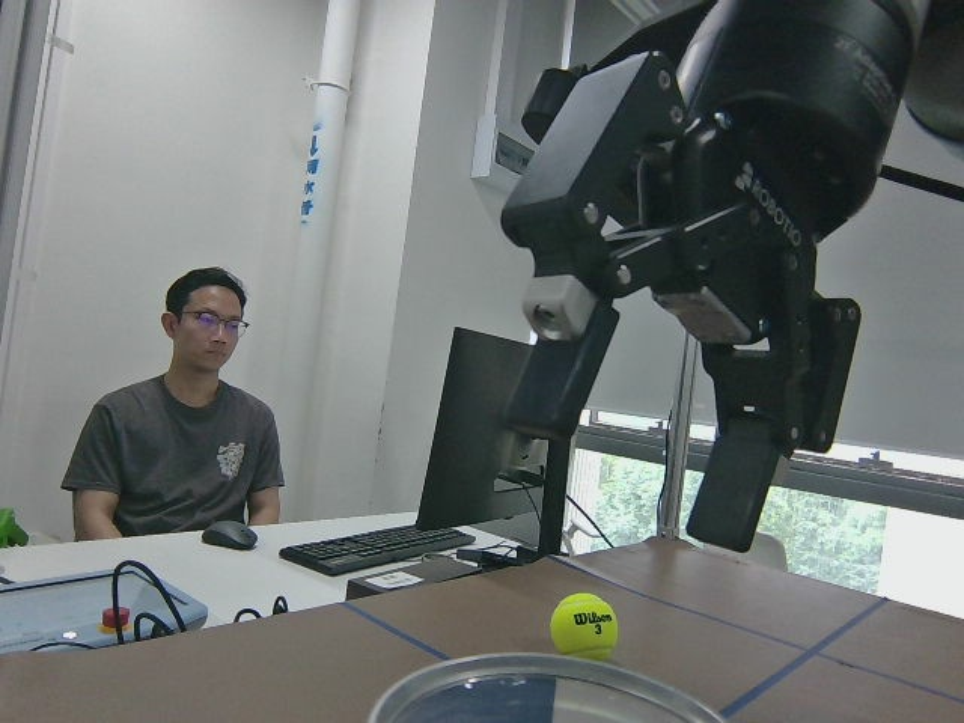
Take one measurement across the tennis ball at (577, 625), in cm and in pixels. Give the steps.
Real size ≈ 6.7 cm
Edges: (550, 625), (616, 625)
Apparent size = 616 - 550 = 66 px
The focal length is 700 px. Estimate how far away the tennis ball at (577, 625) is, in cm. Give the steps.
Depth = focal length × real size / apparent size = 700 × 6.7 / 66 = 71.1 cm
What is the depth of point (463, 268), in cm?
263.9
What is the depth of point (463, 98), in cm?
256.2
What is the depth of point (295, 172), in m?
2.76
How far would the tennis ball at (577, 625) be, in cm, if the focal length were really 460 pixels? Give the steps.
Depth = focal length × real size / apparent size = 460 × 6.7 / 66 = 46.7 cm
